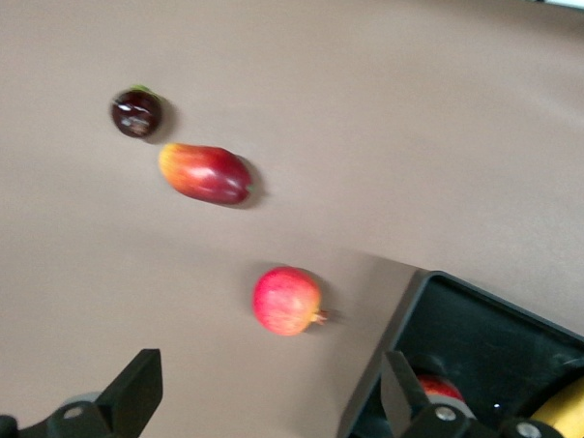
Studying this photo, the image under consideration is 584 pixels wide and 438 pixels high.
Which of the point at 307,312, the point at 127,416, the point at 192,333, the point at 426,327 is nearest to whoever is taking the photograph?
the point at 127,416

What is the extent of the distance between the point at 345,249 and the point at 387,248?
0.164ft

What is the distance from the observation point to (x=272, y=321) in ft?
1.33

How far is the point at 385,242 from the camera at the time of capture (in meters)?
0.45

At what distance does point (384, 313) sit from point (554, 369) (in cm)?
19.9

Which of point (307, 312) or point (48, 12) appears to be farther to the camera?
point (48, 12)

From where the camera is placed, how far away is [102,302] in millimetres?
521

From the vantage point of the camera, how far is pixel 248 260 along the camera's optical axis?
0.48 meters

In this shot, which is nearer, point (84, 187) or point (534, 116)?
point (534, 116)

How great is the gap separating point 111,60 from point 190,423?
19.94 inches

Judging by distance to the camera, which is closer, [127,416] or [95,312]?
[127,416]

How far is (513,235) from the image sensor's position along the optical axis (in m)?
0.43

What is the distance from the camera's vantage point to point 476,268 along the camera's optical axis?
1.420 ft

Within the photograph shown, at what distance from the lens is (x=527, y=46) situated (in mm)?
424

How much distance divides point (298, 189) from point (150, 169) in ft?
0.67

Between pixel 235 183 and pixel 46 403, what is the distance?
1.435 ft

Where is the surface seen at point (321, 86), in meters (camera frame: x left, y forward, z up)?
(-0.037, 0.465, 0.163)

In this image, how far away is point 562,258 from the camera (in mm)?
417

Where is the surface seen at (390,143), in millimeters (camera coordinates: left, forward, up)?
(-118, 450, 90)

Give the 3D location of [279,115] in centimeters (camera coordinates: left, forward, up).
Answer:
(1.5, 47.5, 13.0)

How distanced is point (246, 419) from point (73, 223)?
36.0 centimetres

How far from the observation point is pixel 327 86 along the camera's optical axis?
0.46 meters

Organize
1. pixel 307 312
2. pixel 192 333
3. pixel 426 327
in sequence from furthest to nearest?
pixel 192 333 > pixel 426 327 > pixel 307 312
